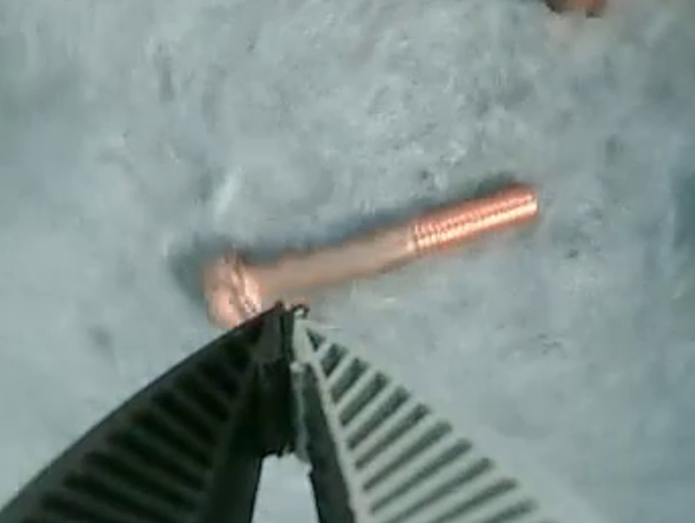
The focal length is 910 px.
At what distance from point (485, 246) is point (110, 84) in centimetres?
9.1

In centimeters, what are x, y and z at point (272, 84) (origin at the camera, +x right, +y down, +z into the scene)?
(-1.7, -3.9, 19.9)

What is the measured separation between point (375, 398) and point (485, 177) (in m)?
0.100

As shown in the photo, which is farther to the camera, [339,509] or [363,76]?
[363,76]

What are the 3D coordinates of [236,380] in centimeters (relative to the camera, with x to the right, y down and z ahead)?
(-1.4, 1.5, 11.8)

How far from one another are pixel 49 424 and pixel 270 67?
0.320ft

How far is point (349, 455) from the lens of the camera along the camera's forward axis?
102mm

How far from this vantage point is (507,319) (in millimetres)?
210

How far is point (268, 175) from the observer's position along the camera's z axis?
0.204 m

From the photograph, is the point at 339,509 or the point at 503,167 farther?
the point at 503,167

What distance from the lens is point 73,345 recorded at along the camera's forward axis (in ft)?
0.697

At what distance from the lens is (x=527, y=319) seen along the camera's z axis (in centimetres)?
21.0

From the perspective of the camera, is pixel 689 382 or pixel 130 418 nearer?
pixel 130 418

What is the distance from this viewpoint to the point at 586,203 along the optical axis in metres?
0.204

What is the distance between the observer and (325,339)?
12.6 centimetres

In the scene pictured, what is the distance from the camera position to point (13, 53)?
199 mm

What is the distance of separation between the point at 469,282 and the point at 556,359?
2.7 cm

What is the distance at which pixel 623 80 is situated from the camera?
7.80 inches

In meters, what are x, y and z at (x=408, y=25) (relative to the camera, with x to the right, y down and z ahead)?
(0.013, -0.051, 0.196)

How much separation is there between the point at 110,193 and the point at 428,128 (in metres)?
0.073

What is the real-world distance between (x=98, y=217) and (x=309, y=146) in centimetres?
5.0
